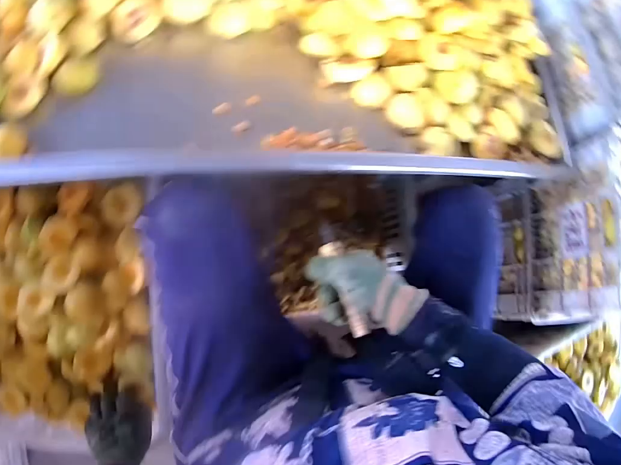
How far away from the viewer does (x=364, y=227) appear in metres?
0.753

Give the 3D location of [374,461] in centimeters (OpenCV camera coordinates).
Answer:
(5.5, 16.8, 23.5)

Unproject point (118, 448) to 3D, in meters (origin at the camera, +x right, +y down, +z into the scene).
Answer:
(-0.257, 0.317, 0.412)

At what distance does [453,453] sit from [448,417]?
0.179 ft

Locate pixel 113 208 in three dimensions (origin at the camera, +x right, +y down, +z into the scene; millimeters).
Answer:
(-305, -37, 521)

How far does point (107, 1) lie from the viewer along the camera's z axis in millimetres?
382

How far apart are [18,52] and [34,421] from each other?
0.595 meters

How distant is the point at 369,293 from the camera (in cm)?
40.6

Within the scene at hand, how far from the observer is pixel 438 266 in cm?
49.3

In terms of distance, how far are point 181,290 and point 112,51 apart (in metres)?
0.361

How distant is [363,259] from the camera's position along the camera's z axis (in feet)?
1.394

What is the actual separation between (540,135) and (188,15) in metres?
0.625

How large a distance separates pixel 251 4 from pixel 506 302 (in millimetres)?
824

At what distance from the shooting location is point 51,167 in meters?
0.382

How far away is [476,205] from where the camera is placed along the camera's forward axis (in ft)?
1.645

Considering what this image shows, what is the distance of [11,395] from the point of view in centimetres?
42.0

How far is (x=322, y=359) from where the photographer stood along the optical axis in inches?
18.32
